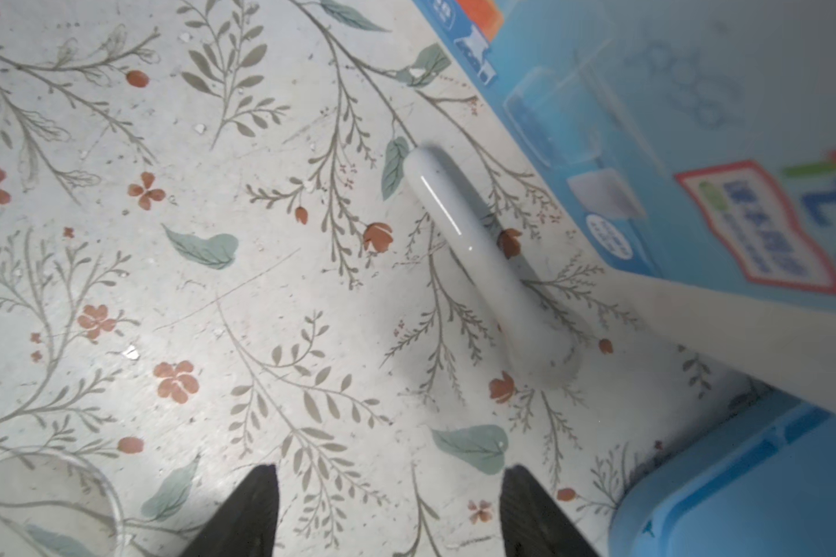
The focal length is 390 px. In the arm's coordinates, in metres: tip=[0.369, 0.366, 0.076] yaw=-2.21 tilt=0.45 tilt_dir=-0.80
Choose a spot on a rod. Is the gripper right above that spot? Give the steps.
Rod: at (482, 264)
Spot straight below the gripper: (375, 396)
Gap right in the picture: about 0.039 m
Gap up in the picture: about 0.049 m
Picture right, in the arm's axes = (cos(yaw), sin(yaw)) = (cos(-2.21), sin(-2.21)) = (-0.597, -0.803)
Picture up, in the arm's axes = (-sin(yaw), cos(yaw)) = (0.803, -0.597)
Move = gap right * picture right + gap up * picture up = 0.039 * (-0.597, -0.803) + 0.049 * (0.803, -0.597) = (0.016, -0.061) m
New position = tip + move = (0.369, 0.366) + (0.016, -0.061) = (0.385, 0.305) m
Length of the move = sqrt(0.016^2 + (-0.061)^2) = 0.063 m
Lined up (within 0.02 m)? 0.063 >= 0.02, so no
